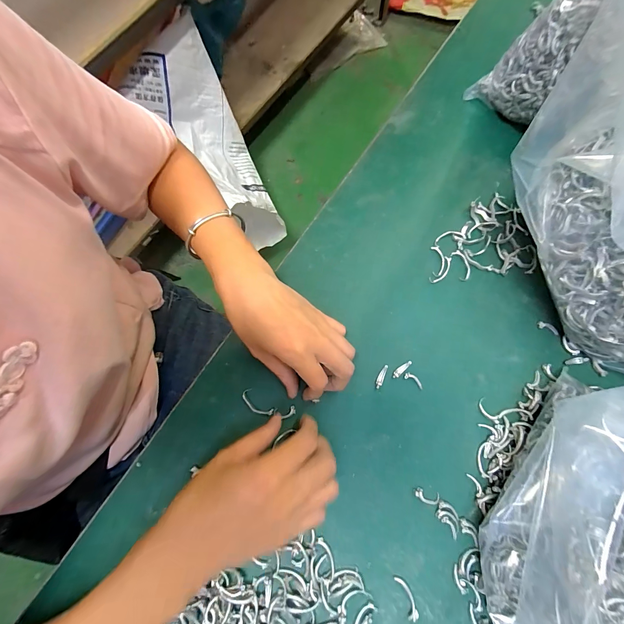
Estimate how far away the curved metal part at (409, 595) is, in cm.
25.2
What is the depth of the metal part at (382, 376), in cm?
28.8
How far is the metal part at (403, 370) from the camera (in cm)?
29.0
